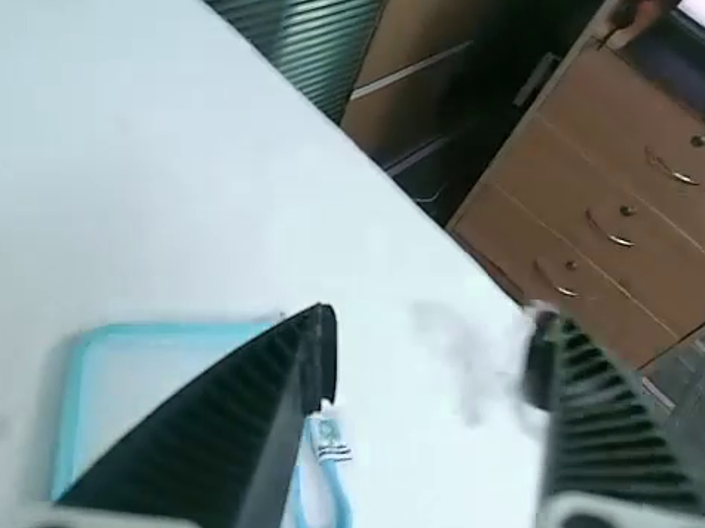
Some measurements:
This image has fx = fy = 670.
**Does point (570, 433) sit beyond the 0.21 m mark from the camera? Write 1 for yes and 0 for no.**
0

**How much more distant from the viewpoint is point (585, 224) than point (95, 418)? A rough figure will do.**
Around 0.9 m.

**What is the depth value of point (440, 45)? A rough figure will do.**
Around 1.5 m.

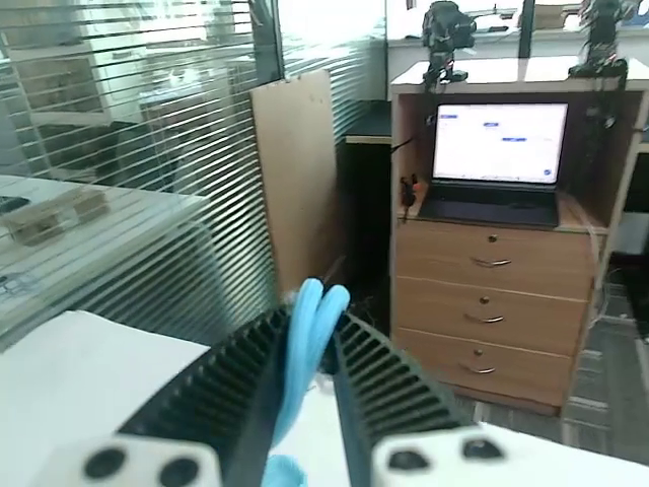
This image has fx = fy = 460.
**Does point (486, 328) sit beyond the 2 m mark from the camera? Write 1 for yes and 0 for no.**
0

**What is the depth value of point (498, 100)? A rough figure will do.**
Around 1.2 m.

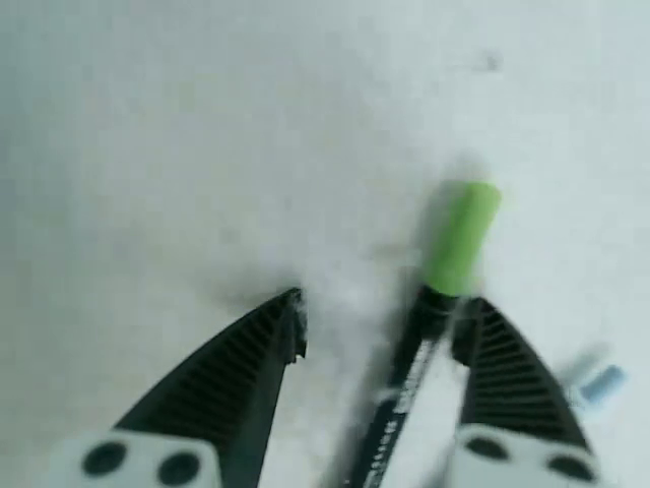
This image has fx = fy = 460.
**Does point (390, 280) sit beyond the 0.06 m mark from the camera? Write 1 for yes and 0 for no.**
1

**What is the depth value of point (189, 42)? A rough figure will do.**
Around 0.1 m.

